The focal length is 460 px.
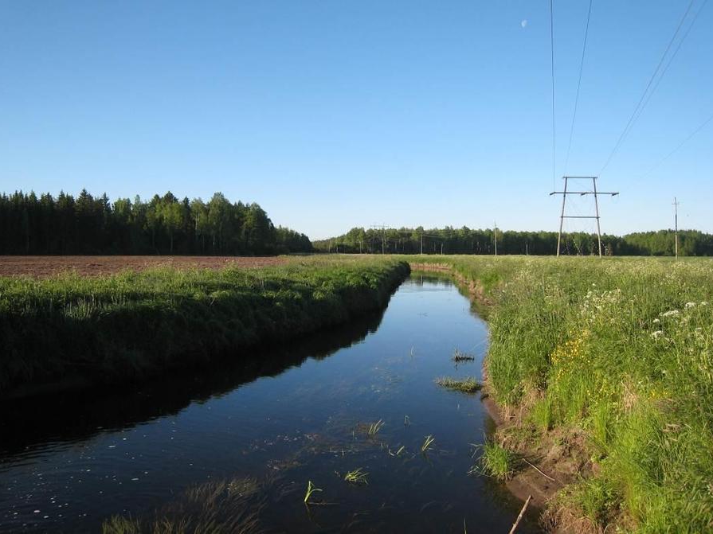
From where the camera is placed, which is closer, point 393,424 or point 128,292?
point 393,424

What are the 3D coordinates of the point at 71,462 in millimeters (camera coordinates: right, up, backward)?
(-4951, -3403, -7833)

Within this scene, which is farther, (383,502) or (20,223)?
(20,223)

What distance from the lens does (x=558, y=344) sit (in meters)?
9.12

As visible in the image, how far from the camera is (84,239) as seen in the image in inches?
3032

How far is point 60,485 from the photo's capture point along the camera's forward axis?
23.1 ft

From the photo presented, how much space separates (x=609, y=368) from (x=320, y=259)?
4126 centimetres

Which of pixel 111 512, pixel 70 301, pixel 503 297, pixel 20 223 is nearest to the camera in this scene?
pixel 111 512

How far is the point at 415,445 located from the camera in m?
9.19

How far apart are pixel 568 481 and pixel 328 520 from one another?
3.53 meters

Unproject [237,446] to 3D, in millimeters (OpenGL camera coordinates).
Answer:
(-2292, -3472, -8812)

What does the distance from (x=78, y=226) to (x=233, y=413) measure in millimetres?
79835

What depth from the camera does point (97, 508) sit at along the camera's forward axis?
6.40 meters

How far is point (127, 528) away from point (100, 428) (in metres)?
4.40

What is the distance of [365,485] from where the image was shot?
7493 mm

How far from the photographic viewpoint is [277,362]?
52.9 ft

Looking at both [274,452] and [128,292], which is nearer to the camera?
[274,452]

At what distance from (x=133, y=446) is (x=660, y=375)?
8762 millimetres

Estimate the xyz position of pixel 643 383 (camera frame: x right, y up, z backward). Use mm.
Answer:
(3600, -1465, -5938)

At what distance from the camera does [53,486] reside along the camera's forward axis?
697cm

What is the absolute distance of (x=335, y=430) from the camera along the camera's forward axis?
386 inches

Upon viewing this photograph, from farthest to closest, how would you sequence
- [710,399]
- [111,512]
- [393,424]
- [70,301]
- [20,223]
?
[20,223] → [70,301] → [393,424] → [111,512] → [710,399]

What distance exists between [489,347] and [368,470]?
6.24 metres
